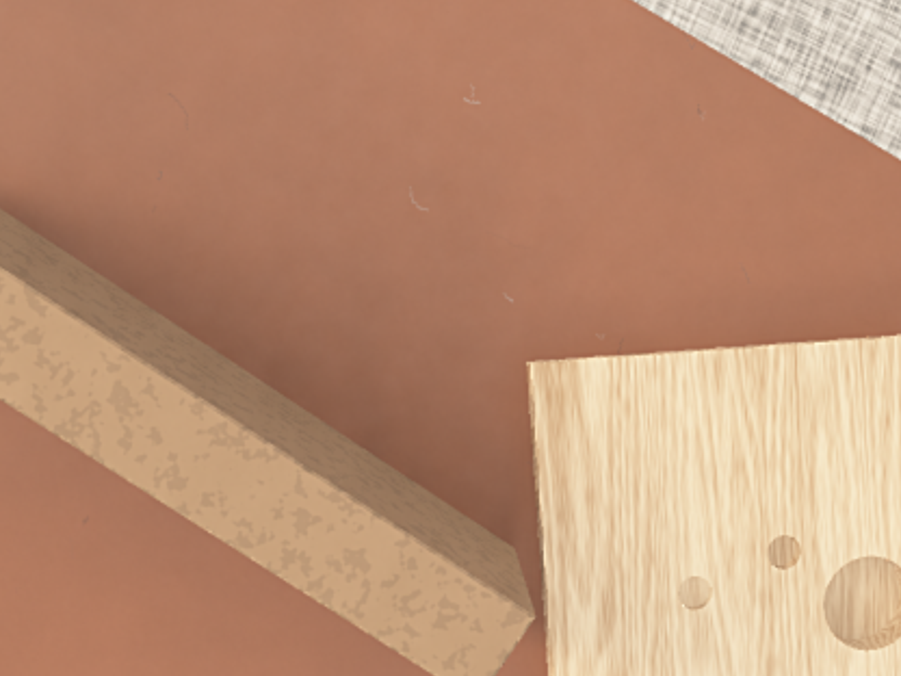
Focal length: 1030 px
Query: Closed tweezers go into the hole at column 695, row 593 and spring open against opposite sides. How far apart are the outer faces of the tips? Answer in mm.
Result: 11
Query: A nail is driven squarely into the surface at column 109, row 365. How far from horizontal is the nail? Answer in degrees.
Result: 90
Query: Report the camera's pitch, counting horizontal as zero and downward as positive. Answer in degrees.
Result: 90
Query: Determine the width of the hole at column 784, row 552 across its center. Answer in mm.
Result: 12
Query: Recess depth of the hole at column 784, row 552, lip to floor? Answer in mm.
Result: 5
